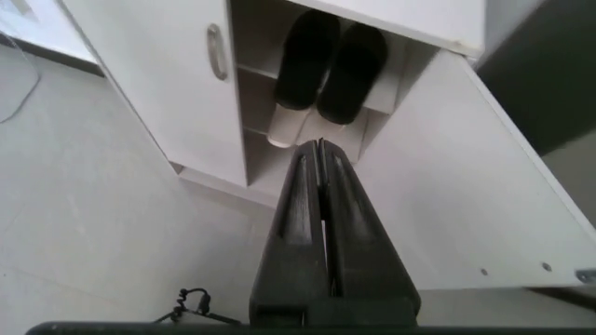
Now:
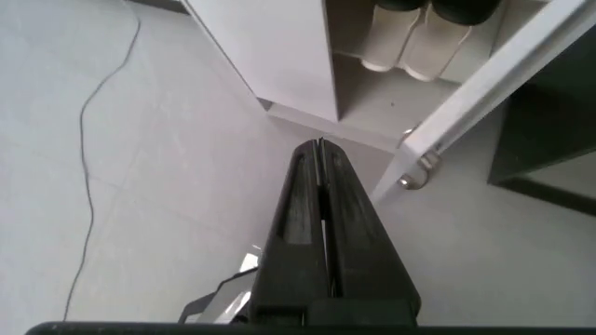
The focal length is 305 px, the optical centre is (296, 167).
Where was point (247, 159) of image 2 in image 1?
[154, 221]
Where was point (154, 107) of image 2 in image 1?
[48, 165]
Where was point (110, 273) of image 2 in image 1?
out of view
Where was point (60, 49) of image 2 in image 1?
out of view
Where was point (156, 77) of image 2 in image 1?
[56, 134]
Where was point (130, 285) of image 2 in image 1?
out of view
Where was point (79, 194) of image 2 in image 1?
out of view
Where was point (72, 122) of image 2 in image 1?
out of view
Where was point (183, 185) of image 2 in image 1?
[76, 250]
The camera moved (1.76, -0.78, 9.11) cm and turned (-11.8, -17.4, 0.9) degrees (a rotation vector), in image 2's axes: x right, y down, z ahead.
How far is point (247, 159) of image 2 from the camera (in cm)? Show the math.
Same point in image 1: (154, 221)
Lens distortion: small
Corrected for the turn = (154, 221) rotated by (11.8, 17.4, -0.9) degrees = (257, 157)
Shift in x = 257 - 247 = 10 px
Pixels from centre = 257 - 296 = -39 px
Depth = (focal length * move right - pixels from centre * move ahead) / shift = (305 * 1.76 - (-39) * 9.11) / 10 = (536.8 - (-355.29)) / 10 = 892.09 / 10 = 89.2 cm
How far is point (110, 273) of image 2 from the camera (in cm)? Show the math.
Same point in image 1: out of view, so can't triangulate
Depth by eye: about 92.4 cm
